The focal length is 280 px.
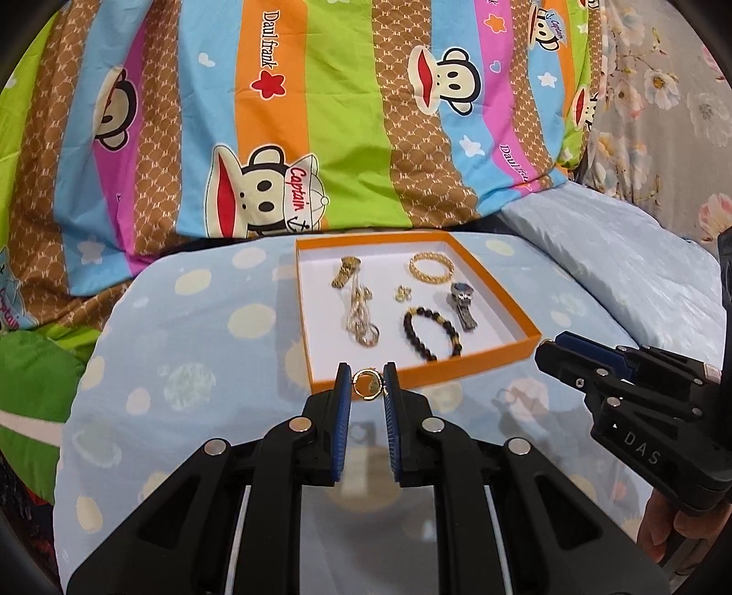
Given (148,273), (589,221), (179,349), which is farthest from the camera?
(589,221)

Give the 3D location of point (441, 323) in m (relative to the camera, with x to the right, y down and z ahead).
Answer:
(0.074, 0.026, 0.270)

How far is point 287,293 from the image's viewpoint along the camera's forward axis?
0.295m

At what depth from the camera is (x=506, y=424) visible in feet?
0.605

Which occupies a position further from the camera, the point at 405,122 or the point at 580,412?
the point at 405,122

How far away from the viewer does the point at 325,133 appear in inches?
17.12

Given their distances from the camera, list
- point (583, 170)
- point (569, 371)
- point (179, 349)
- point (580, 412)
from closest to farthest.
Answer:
point (569, 371), point (580, 412), point (179, 349), point (583, 170)

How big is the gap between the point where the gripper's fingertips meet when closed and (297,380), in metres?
0.103

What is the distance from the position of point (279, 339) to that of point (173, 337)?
0.115m

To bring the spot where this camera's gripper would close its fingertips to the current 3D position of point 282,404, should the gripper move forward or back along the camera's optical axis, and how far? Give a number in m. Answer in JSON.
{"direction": "forward", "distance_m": 0.064}

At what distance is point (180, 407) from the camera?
178mm

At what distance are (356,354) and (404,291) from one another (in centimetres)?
9.9

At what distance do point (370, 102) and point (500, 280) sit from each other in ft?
1.321

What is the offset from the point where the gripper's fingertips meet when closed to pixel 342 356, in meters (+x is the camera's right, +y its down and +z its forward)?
(-0.020, 0.015, 0.103)

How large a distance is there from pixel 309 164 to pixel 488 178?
1.165ft

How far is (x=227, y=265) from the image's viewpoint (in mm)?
332

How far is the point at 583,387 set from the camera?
0.108 metres

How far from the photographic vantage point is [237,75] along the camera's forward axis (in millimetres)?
342

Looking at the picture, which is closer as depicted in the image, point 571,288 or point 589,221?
point 571,288

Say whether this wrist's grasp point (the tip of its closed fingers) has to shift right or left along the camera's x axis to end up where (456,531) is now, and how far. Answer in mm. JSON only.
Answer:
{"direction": "right", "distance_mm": 19}

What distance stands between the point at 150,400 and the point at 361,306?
0.712 feet

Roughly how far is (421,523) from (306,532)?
0.070 m

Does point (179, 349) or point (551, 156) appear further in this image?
point (551, 156)

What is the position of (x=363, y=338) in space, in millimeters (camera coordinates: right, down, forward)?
(-2, 37, 249)

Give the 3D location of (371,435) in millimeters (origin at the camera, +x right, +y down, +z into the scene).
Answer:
(4, 96, 179)

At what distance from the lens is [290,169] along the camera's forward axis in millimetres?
439

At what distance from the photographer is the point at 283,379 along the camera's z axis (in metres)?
0.212
